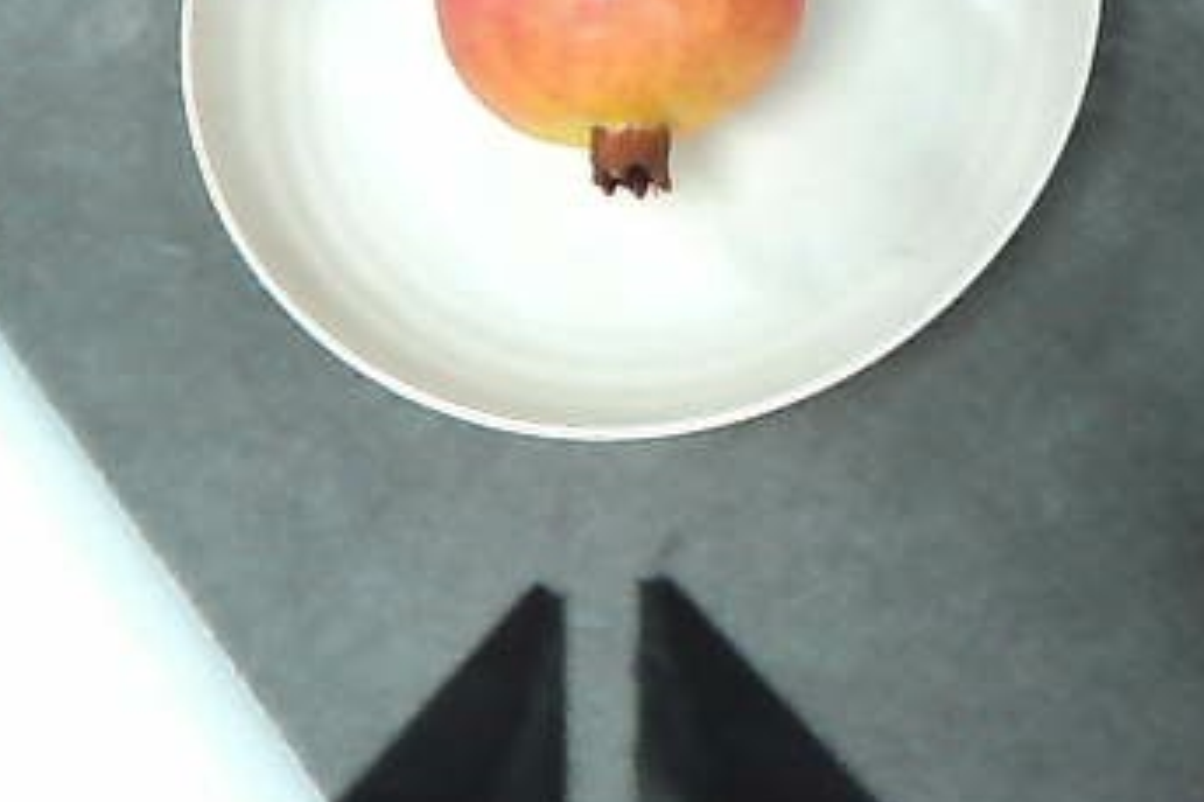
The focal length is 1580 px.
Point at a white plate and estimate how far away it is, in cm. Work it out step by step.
Location: (446, 246)
Edge pixels: (187, 8), (1097, 8)
Size in pixels = 1097 − 187 = 910 px
Physical size ≈ 20.0 cm
Depth = focal length × physical size ÷ size in pixels = 1580 × 20.0 ÷ 910 = 34.7 cm
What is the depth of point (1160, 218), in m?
0.333
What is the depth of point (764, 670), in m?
0.322
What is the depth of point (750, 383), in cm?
32.5
